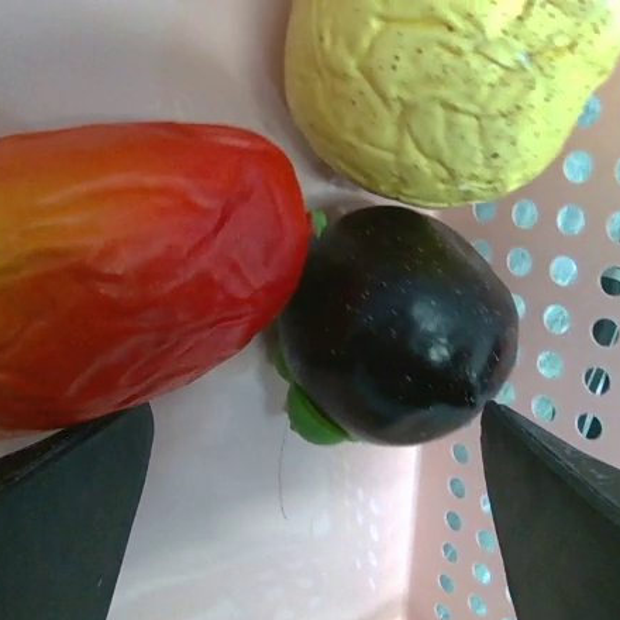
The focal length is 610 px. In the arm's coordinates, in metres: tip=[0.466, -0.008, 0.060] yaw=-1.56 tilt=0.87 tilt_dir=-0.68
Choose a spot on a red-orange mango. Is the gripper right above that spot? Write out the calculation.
Red-orange mango: at (11, 268)
Where the gripper would land: (235, 372)
Gap right in the picture ≈ -0.064 m
Gap up in the picture ≈ 0.041 m
Picture right, in the arm's axes = (cos(yaw), sin(yaw)) = (cos(-1.56), sin(-1.56)) = (0.011, -1.000)
Picture up, in the arm's axes = (-sin(yaw), cos(yaw)) = (1.000, 0.011)
Move = gap right * picture right + gap up * picture up = -0.064 * (0.011, -1.000) + 0.041 * (1.000, 0.011) = (0.040, 0.064) m
Target = tip + move = (0.466, -0.008) + (0.040, 0.064) = (0.506, 0.056) m
Length of the move = sqrt(0.040^2 + 0.064^2) = 0.075 m
Lined up (within 0.02 m)? 0.075 >= 0.02, so no
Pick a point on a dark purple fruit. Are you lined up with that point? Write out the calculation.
Dark purple fruit: at (399, 324)
Where the gripper would land: (235, 372)
Gap right in the picture ≈ 0.015 m
Gap up in the picture ≈ 0.023 m
Picture right, in the arm's axes = (cos(yaw), sin(yaw)) = (cos(-1.56), sin(-1.56)) = (0.011, -1.000)
Picture up, in the arm's axes = (-sin(yaw), cos(yaw)) = (1.000, 0.011)
Move = gap right * picture right + gap up * picture up = 0.015 * (0.011, -1.000) + 0.023 * (1.000, 0.011) = (0.023, -0.015) m
Target = tip + move = (0.466, -0.008) + (0.023, -0.015) = (0.489, -0.023) m
Length of the move = sqrt(0.023^2 + (-0.015)^2) = 0.027 m
Lined up (within 0.02 m)? 0.027 >= 0.02, so no
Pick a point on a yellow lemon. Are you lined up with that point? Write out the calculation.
Yellow lemon: at (448, 85)
Where the gripper would land: (235, 372)
Gap right in the picture ≈ 0.012 m
Gap up in the picture ≈ 0.073 m
Picture right, in the arm's axes = (cos(yaw), sin(yaw)) = (cos(-1.56), sin(-1.56)) = (0.011, -1.000)
Picture up, in the arm's axes = (-sin(yaw), cos(yaw)) = (1.000, 0.011)
Move = gap right * picture right + gap up * picture up = 0.012 * (0.011, -1.000) + 0.073 * (1.000, 0.011) = (0.073, -0.011) m
Target = tip + move = (0.466, -0.008) + (0.073, -0.011) = (0.539, -0.019) m
Length of the move = sqrt(0.073^2 + (-0.011)^2) = 0.074 m
Lined up (within 0.02 m)? 0.074 >= 0.02, so no
